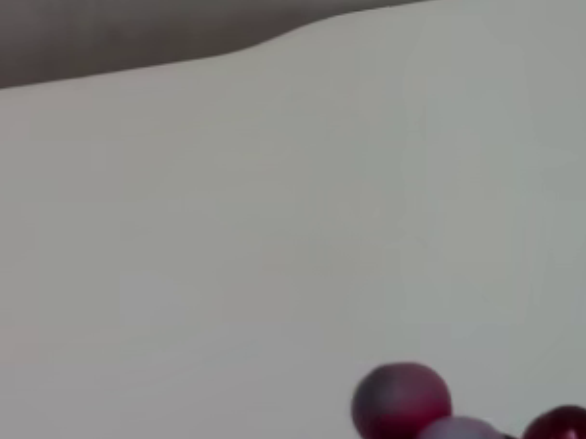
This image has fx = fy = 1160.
**How much distance separates the camera from point (78, 54)? Use centimetres. Digits only.**
55.8

**How much distance separates the camera from point (295, 280)? Use centimetres. Digits only.**
36.7

**How much distance separates the camera from point (70, 110)? Use centimetres. Digits only.**
50.0

**How much distance separates the camera from point (68, 2)? Use centimetres. Digits only.**
54.2

